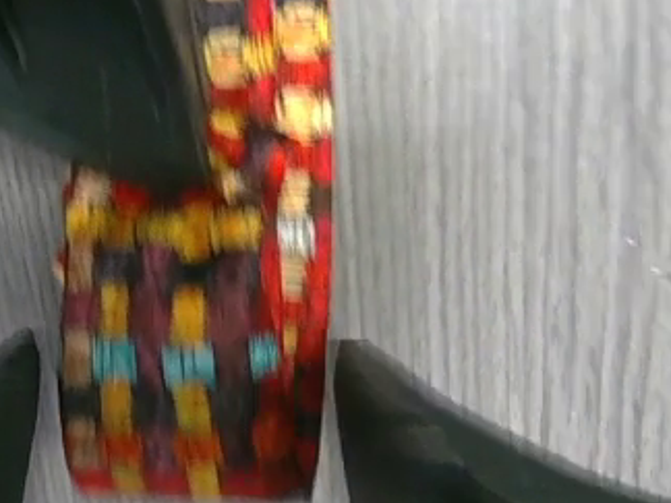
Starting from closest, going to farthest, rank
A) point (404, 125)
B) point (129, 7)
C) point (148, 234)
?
point (129, 7) < point (148, 234) < point (404, 125)

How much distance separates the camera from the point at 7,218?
0.469 ft

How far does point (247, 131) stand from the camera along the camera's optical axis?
0.123 meters

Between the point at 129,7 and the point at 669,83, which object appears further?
the point at 669,83

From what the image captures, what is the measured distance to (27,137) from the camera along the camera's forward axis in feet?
0.369

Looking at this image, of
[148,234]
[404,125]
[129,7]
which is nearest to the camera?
[129,7]

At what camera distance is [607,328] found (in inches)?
6.41

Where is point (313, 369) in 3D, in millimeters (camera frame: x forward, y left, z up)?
(128, 4, -18)

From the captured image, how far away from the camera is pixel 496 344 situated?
0.162 m

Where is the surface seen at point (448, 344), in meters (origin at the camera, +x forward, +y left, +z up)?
(0.160, -0.021, -0.018)

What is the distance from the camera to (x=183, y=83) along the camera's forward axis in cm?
10.7

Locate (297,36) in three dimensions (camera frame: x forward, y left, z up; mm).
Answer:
(122, 6, 32)

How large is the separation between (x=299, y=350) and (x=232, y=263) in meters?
0.017

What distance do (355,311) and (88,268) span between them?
0.053 metres

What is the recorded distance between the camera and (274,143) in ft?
0.406

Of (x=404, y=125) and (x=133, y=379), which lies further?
(x=404, y=125)

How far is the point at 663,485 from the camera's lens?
176 mm

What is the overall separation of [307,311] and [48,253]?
5.3 centimetres

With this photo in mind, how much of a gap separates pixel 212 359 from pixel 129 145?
0.116ft

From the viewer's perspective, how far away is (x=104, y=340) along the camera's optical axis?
125 millimetres

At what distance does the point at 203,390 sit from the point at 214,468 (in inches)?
0.52

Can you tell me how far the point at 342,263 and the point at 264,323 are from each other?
31mm

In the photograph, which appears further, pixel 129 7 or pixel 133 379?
pixel 133 379
